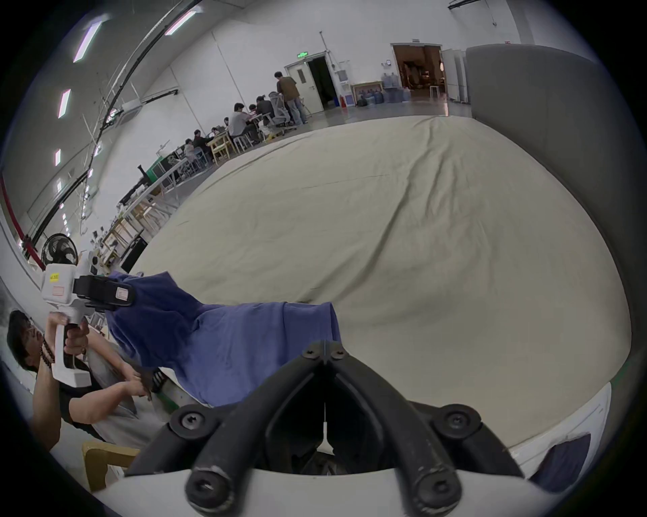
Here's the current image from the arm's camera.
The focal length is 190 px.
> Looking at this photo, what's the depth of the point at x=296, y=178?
0.627 m
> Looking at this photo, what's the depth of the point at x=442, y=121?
0.746 m
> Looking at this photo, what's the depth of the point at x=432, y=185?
0.400 m
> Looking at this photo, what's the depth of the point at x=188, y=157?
4.565 m
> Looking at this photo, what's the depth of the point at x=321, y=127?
3.557 m
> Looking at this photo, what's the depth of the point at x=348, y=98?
4.619 m
